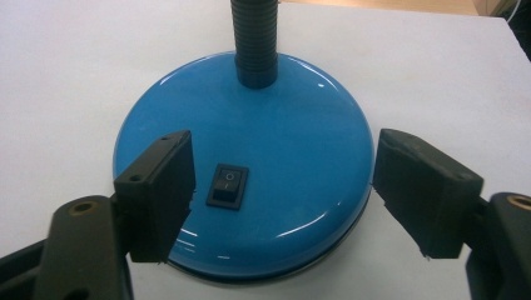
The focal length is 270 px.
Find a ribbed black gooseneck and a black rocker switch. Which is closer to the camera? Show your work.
Ribbed black gooseneck: at (257, 49), depth ≈ 14.4 cm
Black rocker switch: at (226, 194), depth ≈ 12.1 cm
Comparison: 12.1 < 14.4
Answer: black rocker switch
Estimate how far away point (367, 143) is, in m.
0.143
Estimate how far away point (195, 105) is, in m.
0.155
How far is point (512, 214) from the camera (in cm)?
6.0
